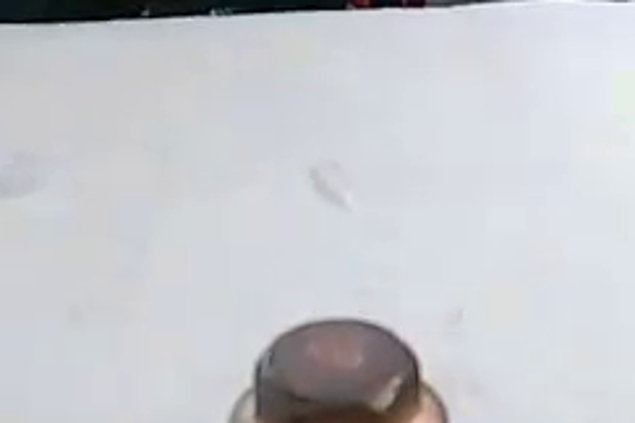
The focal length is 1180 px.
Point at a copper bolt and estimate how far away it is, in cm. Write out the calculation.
Position in the image: (338, 416)
Opposite edges: (233, 411), (442, 411)
Size in pixels = 442 - 233 = 209 px
Actual size ~ 2.1 cm
Distance from the camera = focal length * actual size / size in pixels = 1180 * 2.1 / 209 = 11.9 cm
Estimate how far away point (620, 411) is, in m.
0.428
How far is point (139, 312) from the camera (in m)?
0.418
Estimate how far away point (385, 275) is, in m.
0.460
